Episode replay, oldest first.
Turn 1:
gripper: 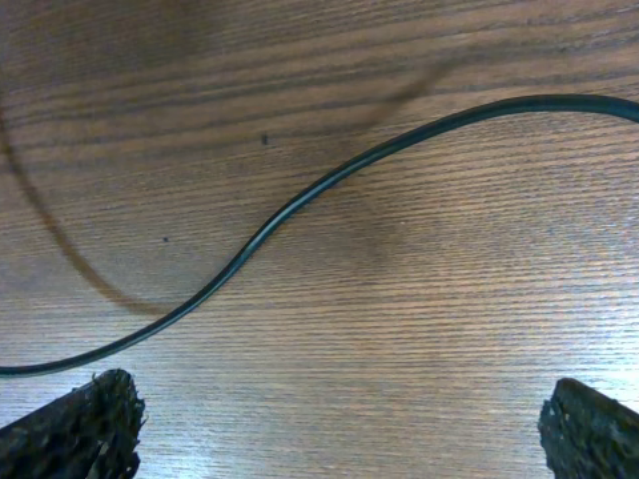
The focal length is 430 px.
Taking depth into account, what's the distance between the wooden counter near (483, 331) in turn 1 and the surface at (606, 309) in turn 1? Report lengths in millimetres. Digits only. 43
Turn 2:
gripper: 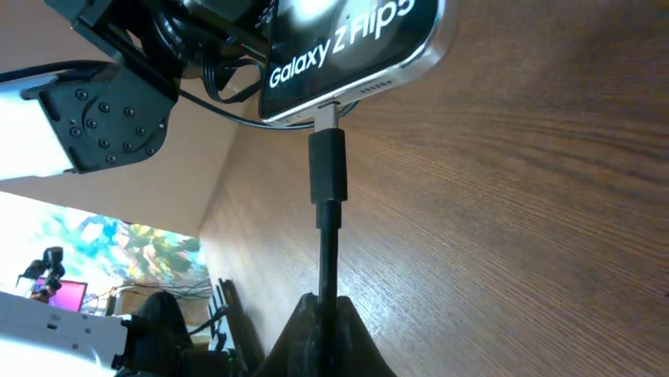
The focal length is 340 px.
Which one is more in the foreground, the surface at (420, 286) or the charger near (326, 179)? charger near (326, 179)
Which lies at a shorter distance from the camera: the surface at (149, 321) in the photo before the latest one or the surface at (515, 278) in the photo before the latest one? surface at (515, 278) in the photo before the latest one
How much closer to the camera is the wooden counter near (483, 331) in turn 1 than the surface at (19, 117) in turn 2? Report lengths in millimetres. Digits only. 44
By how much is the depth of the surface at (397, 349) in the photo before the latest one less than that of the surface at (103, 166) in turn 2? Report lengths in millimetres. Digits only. 59
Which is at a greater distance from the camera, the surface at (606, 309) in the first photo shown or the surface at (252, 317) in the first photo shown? surface at (252, 317) in the first photo shown
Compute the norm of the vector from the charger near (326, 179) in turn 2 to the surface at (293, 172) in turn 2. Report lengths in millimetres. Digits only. 430
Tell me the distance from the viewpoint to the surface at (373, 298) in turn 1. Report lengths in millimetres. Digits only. 171
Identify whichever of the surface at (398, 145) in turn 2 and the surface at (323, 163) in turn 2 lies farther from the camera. surface at (398, 145) in turn 2
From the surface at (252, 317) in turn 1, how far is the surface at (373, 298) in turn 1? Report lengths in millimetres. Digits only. 54
